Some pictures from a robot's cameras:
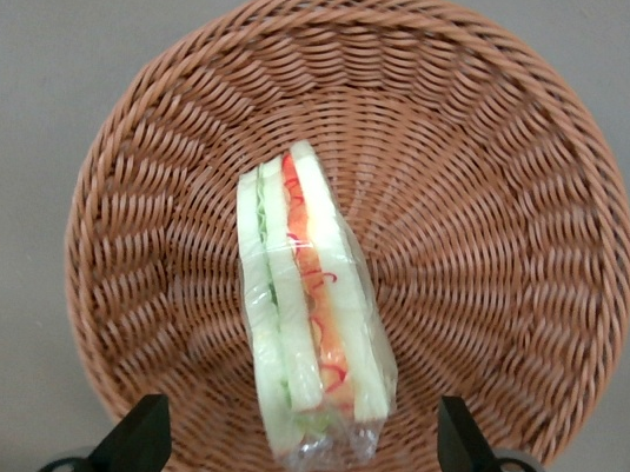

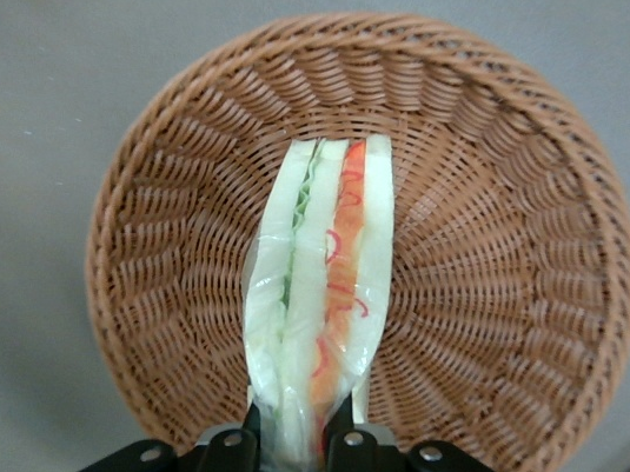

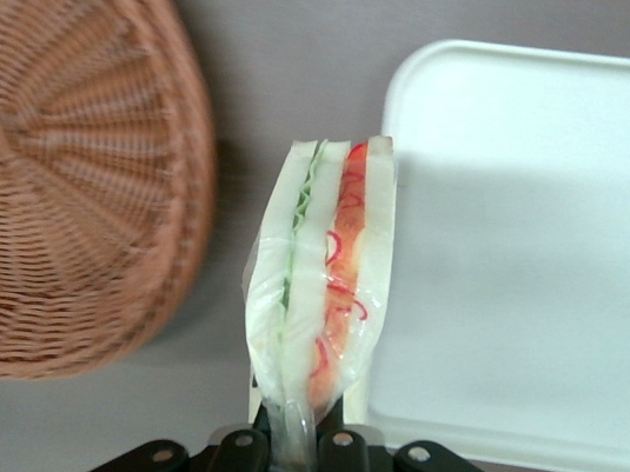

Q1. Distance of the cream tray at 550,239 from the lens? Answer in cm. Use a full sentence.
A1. In camera coordinates, the cream tray at 550,239 has a depth of 26.6 centimetres.

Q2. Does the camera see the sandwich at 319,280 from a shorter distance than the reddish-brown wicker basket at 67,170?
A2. yes

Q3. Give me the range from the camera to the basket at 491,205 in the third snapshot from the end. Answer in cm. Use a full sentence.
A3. From where the picture was taken, the basket at 491,205 in the third snapshot from the end is about 26.2 centimetres away.

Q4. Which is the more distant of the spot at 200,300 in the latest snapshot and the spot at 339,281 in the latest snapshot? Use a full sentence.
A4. Of the spot at 200,300 in the latest snapshot and the spot at 339,281 in the latest snapshot, the more distant from the viewpoint is the spot at 200,300 in the latest snapshot.

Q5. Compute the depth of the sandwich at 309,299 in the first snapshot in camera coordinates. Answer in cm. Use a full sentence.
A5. The sandwich at 309,299 in the first snapshot is at a depth of 19.1 centimetres.

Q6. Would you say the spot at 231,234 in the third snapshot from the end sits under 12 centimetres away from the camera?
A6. no

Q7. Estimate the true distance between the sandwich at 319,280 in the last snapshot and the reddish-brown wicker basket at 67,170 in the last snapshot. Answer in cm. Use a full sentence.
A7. The segment joining the sandwich at 319,280 in the last snapshot and the reddish-brown wicker basket at 67,170 in the last snapshot has a length of 22.2 centimetres.

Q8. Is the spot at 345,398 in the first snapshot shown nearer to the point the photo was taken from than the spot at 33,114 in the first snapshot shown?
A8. yes

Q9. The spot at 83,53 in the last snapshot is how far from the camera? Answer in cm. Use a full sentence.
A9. The camera sees the spot at 83,53 in the last snapshot at a depth of 26.3 centimetres.

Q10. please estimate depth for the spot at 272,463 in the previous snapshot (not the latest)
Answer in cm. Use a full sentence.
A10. From where the picture was taken, the spot at 272,463 in the previous snapshot (not the latest) is about 12.7 centimetres away.

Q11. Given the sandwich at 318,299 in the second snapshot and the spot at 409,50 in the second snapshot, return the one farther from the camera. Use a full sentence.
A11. Out of the sandwich at 318,299 in the second snapshot and the spot at 409,50 in the second snapshot, the one further from the camera is the spot at 409,50 in the second snapshot.

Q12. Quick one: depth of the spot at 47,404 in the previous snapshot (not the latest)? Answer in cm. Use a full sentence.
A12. The distance from the camera to the spot at 47,404 in the previous snapshot (not the latest) is 34.6 centimetres.

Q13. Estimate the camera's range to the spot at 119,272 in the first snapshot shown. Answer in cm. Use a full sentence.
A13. Measured from the camera, the spot at 119,272 in the first snapshot shown is 25.8 centimetres away.

